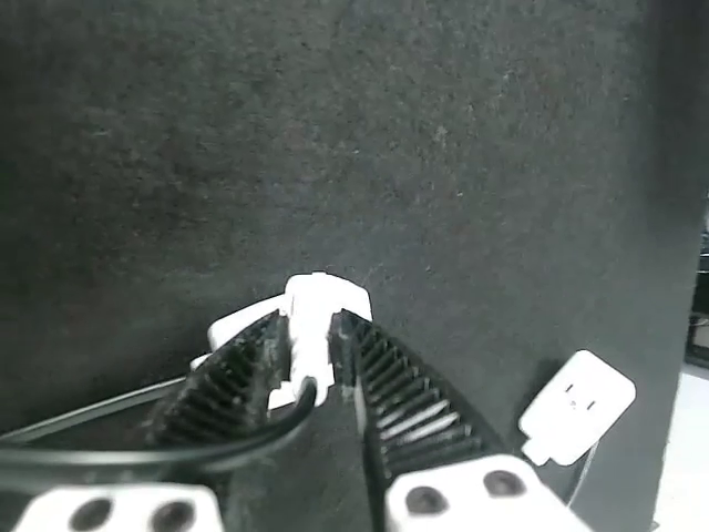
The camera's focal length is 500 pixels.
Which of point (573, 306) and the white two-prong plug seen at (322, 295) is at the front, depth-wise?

The white two-prong plug seen at (322, 295)

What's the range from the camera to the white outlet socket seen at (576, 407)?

234 mm

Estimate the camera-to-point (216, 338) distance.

154 mm

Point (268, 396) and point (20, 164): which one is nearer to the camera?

Point (268, 396)

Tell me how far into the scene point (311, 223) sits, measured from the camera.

172 mm

